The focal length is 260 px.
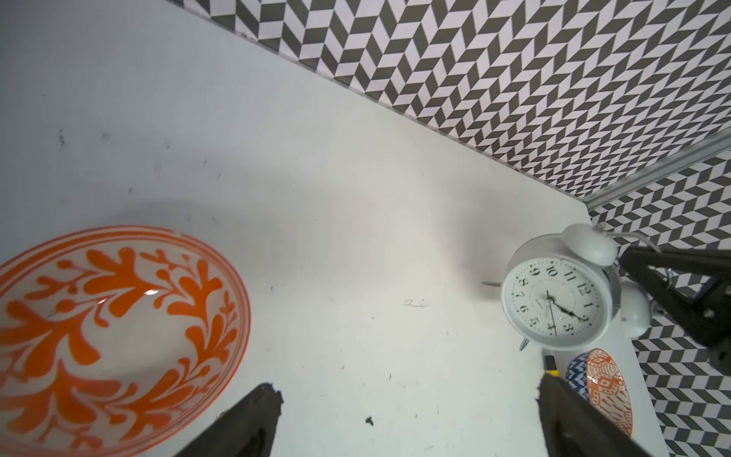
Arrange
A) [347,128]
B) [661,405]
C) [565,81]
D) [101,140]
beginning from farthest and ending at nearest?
[661,405] → [565,81] → [347,128] → [101,140]

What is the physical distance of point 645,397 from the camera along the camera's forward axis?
57.1cm

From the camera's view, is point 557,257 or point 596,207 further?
point 596,207

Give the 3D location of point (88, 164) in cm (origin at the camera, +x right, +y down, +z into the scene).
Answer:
(-23.1, -5.3, 20.7)

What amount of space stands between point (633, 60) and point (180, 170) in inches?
25.44

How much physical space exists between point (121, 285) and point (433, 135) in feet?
1.556

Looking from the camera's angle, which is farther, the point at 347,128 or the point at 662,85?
the point at 662,85

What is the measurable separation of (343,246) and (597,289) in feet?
0.876

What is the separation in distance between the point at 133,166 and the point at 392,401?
1.046 feet

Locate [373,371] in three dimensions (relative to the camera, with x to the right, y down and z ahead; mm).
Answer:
(1, 134, 266)

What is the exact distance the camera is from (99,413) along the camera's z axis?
0.519 feet

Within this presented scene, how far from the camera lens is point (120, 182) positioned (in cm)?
21.3

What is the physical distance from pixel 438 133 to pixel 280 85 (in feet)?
0.984

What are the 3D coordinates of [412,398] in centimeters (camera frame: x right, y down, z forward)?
(4.3, 16.7, 27.7)

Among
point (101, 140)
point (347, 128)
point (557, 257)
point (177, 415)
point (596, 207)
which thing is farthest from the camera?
point (596, 207)

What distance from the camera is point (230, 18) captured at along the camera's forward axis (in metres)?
0.318

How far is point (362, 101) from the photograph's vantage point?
414 mm

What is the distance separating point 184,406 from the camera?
0.553ft

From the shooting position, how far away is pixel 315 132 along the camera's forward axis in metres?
0.340

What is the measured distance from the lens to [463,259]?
399mm

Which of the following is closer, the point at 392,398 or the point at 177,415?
the point at 177,415

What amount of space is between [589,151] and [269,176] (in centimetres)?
69.0

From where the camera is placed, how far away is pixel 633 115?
19.71 inches
